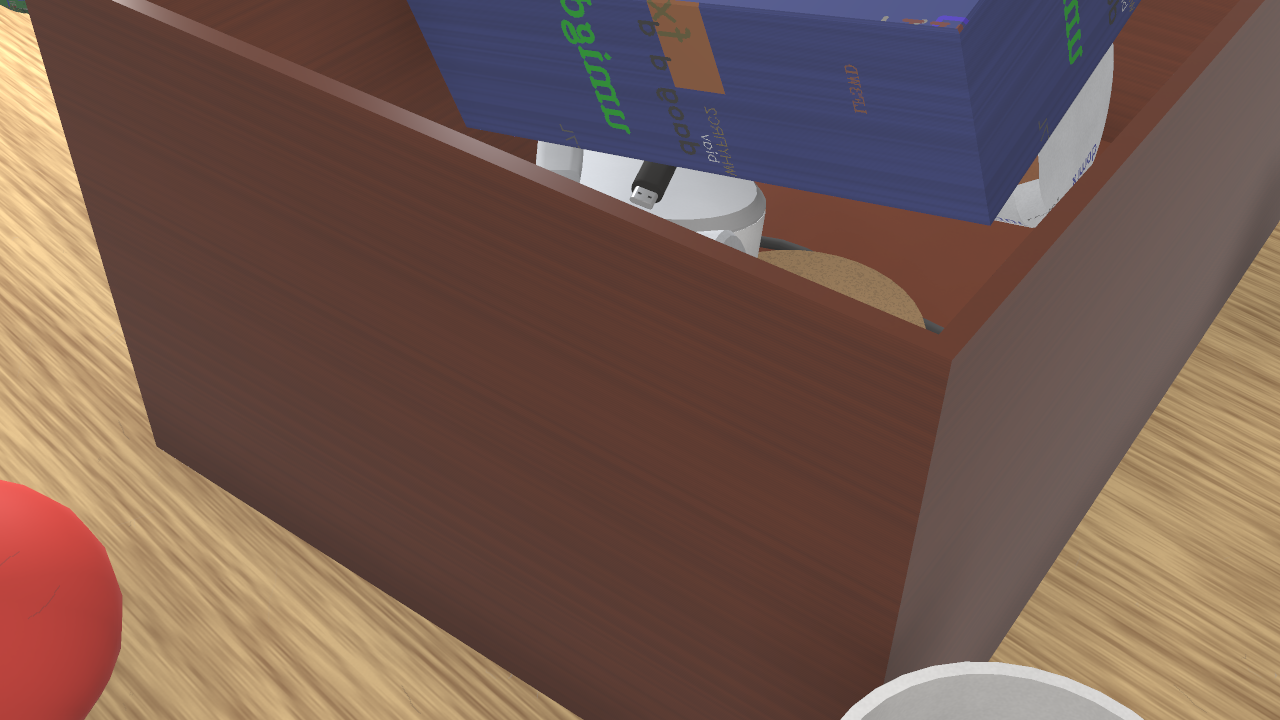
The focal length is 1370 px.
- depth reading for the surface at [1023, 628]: 40.1 centimeters.
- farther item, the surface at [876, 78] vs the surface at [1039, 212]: The surface at [1039, 212].
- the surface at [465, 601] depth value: 38.0 centimeters.
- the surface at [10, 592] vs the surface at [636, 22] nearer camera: The surface at [10, 592].
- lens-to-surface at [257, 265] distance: 35.2 centimeters.
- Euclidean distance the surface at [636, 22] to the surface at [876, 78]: 7.4 centimeters.
